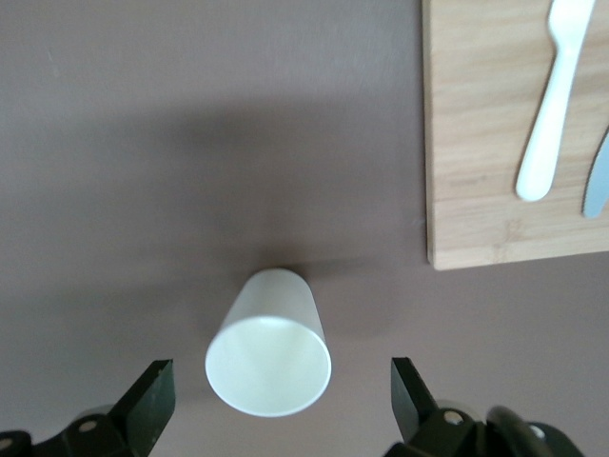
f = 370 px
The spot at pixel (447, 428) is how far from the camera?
Around 9.9 cm
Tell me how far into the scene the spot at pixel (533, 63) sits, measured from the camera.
Around 22.1 cm
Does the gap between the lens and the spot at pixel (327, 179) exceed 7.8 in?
Yes
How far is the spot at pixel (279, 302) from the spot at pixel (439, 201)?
Around 12.7 cm
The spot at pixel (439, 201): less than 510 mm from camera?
Yes
